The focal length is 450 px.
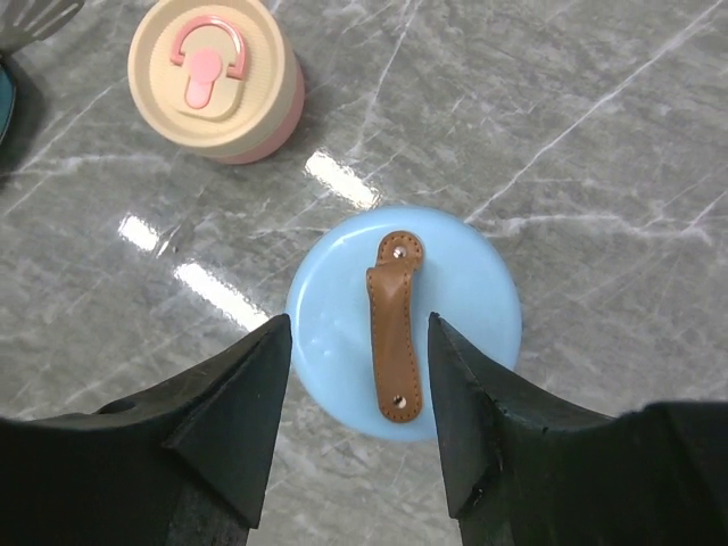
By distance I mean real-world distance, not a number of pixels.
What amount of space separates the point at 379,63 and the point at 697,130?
0.834 ft

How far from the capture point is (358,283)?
200mm

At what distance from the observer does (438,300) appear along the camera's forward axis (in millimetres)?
196

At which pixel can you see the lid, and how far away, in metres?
(461,298), 0.197 metres

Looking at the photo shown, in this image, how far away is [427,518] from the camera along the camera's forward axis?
366 millimetres

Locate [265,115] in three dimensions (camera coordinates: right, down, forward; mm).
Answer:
(-73, -107, 307)

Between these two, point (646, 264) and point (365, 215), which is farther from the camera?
point (646, 264)

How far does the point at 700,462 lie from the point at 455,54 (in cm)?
38.0

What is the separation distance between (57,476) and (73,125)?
44.0 cm

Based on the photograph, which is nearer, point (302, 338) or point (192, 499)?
point (192, 499)

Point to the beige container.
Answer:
(213, 77)

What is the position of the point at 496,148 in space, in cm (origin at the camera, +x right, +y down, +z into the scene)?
(9.9, -9.7, 35.6)

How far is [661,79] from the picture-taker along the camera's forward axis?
0.344 metres

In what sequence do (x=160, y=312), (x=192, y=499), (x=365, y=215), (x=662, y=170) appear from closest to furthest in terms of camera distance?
1. (x=192, y=499)
2. (x=365, y=215)
3. (x=662, y=170)
4. (x=160, y=312)

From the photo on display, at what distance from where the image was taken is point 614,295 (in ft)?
1.147

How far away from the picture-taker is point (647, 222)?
1.137 feet

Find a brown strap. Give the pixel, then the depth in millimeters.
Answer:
(395, 330), 187 millimeters

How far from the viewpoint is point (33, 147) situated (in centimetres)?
39.4

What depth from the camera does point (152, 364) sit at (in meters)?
0.386

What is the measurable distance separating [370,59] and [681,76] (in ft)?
0.798
